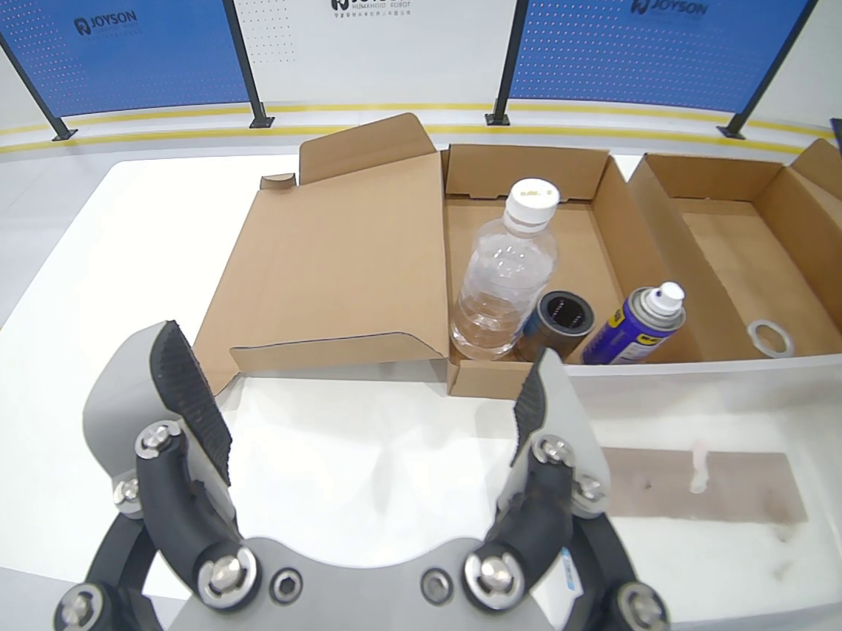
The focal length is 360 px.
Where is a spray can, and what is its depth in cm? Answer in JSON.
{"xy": [632, 328], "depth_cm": 28.4}
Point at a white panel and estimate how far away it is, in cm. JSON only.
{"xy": [371, 7], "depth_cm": 171.7}
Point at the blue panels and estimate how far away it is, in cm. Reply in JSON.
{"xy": [107, 24], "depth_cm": 181.1}
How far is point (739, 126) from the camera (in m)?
1.968
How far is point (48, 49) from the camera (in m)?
1.910
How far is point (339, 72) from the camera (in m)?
1.997
